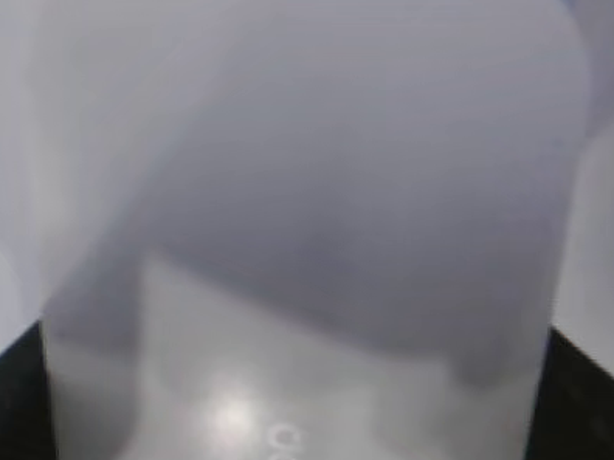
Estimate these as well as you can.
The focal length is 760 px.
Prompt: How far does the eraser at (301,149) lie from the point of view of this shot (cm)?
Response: approximately 8.7 centimetres

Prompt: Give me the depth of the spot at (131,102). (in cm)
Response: approximately 8.5 centimetres

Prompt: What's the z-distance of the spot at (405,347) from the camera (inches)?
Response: approximately 3.8 inches

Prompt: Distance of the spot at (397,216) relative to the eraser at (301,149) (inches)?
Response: approximately 0.5 inches

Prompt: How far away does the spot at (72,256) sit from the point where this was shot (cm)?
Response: approximately 9.2 centimetres

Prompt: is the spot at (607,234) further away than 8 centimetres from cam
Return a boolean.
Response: true

